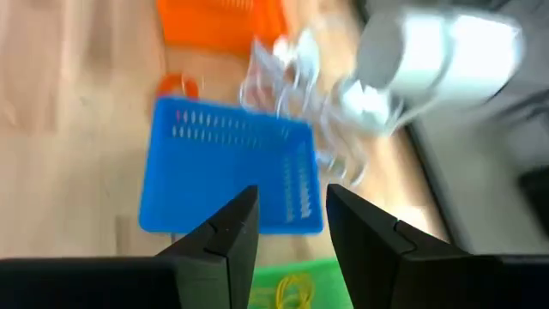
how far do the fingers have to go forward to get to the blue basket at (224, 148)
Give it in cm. 18.9cm.
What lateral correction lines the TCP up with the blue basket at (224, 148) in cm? Left 6.4cm.
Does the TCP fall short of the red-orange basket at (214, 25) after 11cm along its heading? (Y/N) Y.
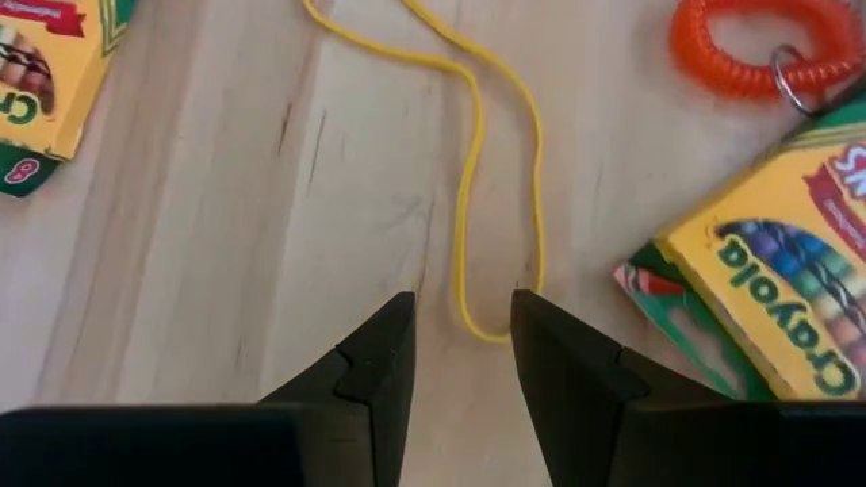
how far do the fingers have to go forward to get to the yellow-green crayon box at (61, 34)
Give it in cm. 6.5cm.
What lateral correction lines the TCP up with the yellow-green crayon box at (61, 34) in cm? Left 13.3cm.
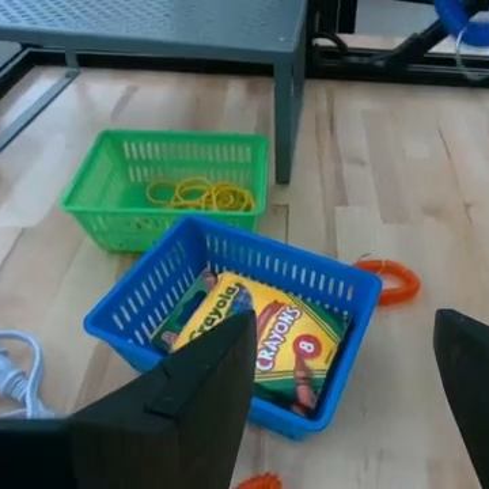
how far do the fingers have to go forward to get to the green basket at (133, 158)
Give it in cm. 31.6cm.
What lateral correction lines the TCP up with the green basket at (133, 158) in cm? Left 17.4cm.
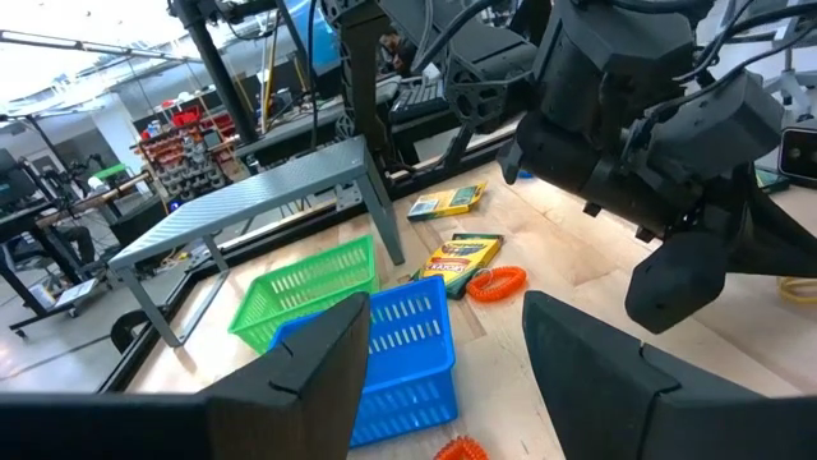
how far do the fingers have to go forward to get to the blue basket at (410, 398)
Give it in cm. 11.6cm.
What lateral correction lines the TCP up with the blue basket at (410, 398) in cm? Left 1.2cm.
